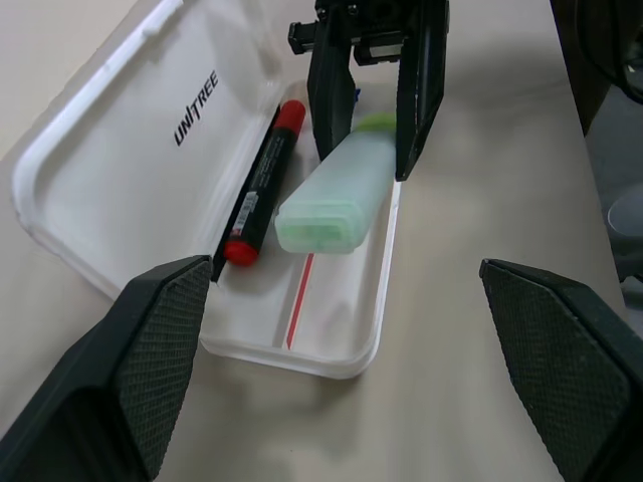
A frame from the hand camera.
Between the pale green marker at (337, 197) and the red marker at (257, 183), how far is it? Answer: 4.1 inches
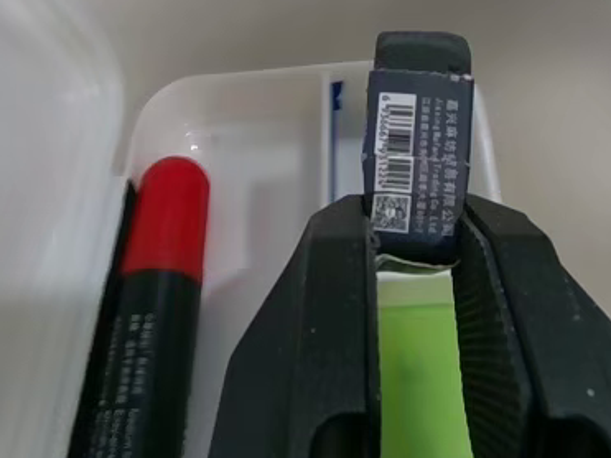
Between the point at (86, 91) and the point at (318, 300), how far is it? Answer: 4.1 inches
